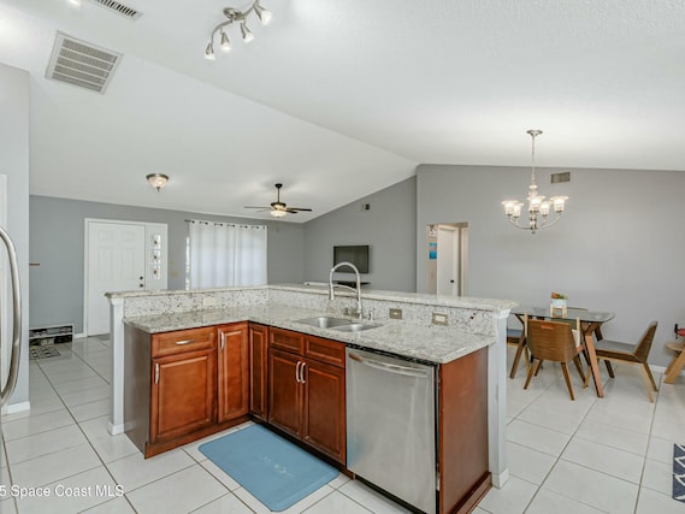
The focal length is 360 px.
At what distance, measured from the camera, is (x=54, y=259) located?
582cm

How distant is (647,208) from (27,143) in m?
6.63

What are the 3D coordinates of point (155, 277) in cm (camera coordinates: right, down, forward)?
(-350, 38, 689)

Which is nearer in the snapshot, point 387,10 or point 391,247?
point 387,10

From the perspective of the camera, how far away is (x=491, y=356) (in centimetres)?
214

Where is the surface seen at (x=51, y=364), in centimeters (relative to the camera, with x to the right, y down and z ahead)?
(-360, 132, 456)

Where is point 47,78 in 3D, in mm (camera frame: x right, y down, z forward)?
(-2646, -1602, 3310)

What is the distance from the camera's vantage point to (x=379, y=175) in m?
6.91

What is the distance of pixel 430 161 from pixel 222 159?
3.27 m

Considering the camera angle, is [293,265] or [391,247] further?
[293,265]

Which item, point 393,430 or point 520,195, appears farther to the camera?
point 520,195

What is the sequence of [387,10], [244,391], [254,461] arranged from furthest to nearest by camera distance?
[244,391] → [254,461] → [387,10]

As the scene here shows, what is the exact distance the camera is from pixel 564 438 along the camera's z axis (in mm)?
2699

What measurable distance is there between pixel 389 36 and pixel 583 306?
4.44 metres

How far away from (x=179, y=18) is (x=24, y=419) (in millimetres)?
3312

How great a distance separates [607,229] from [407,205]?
3.43 m

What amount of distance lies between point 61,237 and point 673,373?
847cm

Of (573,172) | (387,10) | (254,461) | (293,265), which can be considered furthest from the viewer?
(293,265)

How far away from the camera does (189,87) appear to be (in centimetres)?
357

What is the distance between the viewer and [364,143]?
5.42 meters

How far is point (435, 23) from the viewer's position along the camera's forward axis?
1868 millimetres

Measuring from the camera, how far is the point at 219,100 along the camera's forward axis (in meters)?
3.86

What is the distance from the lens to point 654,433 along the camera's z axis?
2767 millimetres
